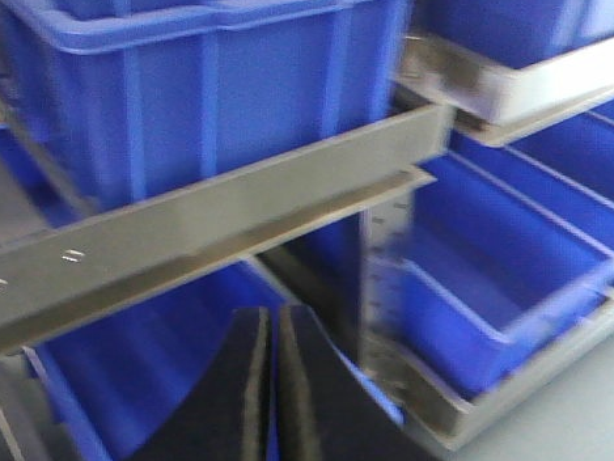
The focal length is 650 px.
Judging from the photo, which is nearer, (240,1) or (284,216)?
(240,1)

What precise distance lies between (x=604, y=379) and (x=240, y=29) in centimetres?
129.0

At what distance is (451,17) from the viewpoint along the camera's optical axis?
0.883 m

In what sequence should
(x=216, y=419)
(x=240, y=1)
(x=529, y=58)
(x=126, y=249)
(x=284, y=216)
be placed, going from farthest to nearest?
(x=529, y=58)
(x=284, y=216)
(x=126, y=249)
(x=240, y=1)
(x=216, y=419)

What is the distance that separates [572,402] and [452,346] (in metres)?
0.477

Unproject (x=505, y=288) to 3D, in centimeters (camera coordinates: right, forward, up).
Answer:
(37.3, 125.8, -10.9)

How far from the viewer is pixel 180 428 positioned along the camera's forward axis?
0.078 metres

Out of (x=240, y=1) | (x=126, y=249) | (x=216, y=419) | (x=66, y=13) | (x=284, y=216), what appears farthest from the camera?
(x=284, y=216)

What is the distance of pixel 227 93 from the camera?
539 mm

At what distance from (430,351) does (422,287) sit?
0.519ft

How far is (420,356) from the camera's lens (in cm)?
118.8

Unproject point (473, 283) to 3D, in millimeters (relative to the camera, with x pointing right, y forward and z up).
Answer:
(313, 1256, -99)

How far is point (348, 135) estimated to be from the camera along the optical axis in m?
0.656

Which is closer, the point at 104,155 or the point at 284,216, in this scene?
the point at 104,155

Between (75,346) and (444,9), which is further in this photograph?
(75,346)

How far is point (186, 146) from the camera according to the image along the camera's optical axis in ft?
1.784

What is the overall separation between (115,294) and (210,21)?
24.4 cm

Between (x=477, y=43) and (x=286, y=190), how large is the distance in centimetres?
40.3

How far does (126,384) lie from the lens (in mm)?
991

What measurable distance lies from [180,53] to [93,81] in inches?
2.72

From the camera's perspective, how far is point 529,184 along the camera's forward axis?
1359mm

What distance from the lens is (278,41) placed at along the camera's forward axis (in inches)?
21.31

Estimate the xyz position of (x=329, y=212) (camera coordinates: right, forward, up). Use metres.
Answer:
(0.023, 0.689, 0.019)
